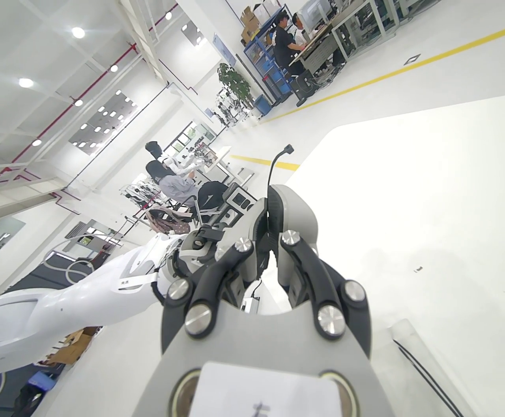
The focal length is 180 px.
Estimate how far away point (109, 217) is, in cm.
521.8
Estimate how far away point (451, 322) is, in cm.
20.6
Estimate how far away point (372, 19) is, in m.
3.109
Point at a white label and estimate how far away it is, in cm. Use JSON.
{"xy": [227, 390], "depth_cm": 4.5}
